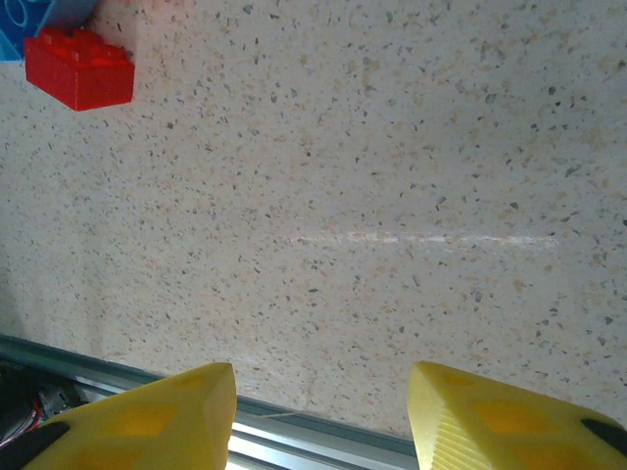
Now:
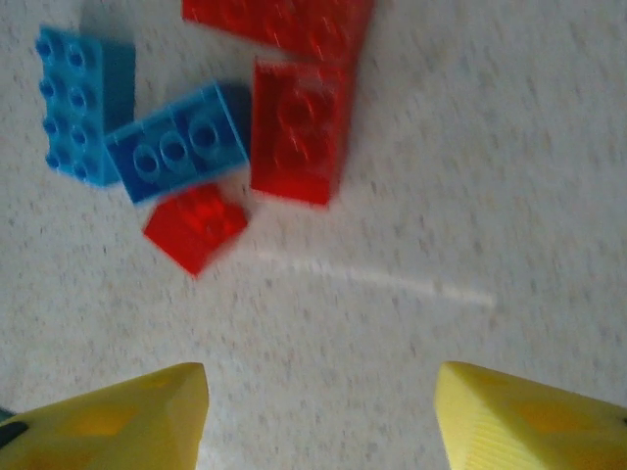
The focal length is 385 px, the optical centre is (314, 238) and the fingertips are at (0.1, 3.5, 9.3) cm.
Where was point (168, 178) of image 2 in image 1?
[35, 18]
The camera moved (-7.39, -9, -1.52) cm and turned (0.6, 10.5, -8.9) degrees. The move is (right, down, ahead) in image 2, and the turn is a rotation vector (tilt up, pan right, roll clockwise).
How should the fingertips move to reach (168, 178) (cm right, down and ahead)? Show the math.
Same point in image 1: (35, 18)
Lens distortion: small
With the camera's turn undone = (35, 18) rotated by (-0.6, -10.5, 8.9) degrees = (-41, -64)
Disparity in y = -64 - 178 = -242 px
Pixels from centre = -64 - 238 = -302 px
Depth = (focal length * move down - pixels from centre * move ahead) / disparity = (385 * (-9) - (-302) * (-1.52)) / (-242) = (-3465 - 459.04) / (-242) = -3924.04 / (-242) = 16.2 cm
Right of the camera = (x - centre x) * depth / focal length = (168 - 314) * 16.2 / 385 = -6.1 cm
Down from the camera = (y - centre y) * depth / focal length = (178 - 238) * 16.2 / 385 = -2.5 cm
Offset = (right, down, depth) - fingertips = (-6.1, -2.5, 16.2) - (0.1, 3.5, 9.3) = (-6.2, -6.0, 6.9) cm
Is that point where the fingertips would close? no
